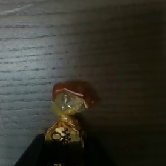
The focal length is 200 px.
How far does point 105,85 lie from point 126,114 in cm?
1.7

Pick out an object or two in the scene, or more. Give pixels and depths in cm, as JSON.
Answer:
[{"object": "gold-wrapped candy", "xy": [68, 124], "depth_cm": 8.8}]

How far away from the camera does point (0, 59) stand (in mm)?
93

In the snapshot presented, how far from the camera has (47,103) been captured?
0.316 ft

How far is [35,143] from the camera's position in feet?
0.268

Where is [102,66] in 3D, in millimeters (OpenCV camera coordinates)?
(9, -8, 94)

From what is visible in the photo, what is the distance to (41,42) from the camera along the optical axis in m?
0.092

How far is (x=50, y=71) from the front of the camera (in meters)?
0.094

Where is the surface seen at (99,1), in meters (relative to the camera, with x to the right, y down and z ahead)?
(0.008, -0.038, 0.091)

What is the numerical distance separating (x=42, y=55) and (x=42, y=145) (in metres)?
0.041

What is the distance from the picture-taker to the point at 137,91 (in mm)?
96

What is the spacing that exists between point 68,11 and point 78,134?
5.6 cm

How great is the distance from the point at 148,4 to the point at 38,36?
0.053 meters

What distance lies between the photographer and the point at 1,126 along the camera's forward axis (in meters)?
0.097

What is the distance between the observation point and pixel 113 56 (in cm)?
9.4
